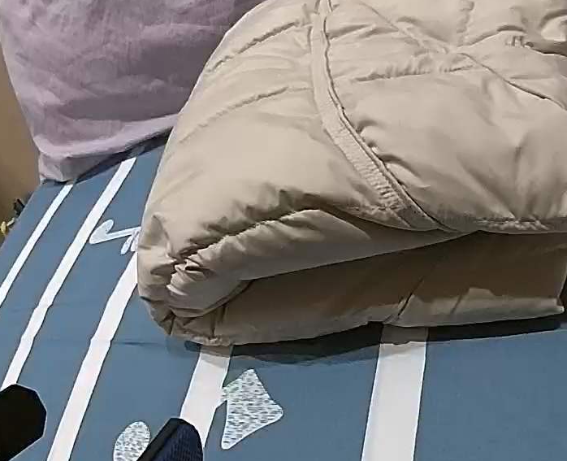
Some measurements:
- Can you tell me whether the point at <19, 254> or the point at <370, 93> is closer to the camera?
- the point at <370, 93>
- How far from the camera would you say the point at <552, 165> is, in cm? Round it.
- about 20cm
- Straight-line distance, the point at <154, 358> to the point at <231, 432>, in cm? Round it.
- about 10cm
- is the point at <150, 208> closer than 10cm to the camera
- no
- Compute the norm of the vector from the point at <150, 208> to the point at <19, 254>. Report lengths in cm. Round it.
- about 42cm
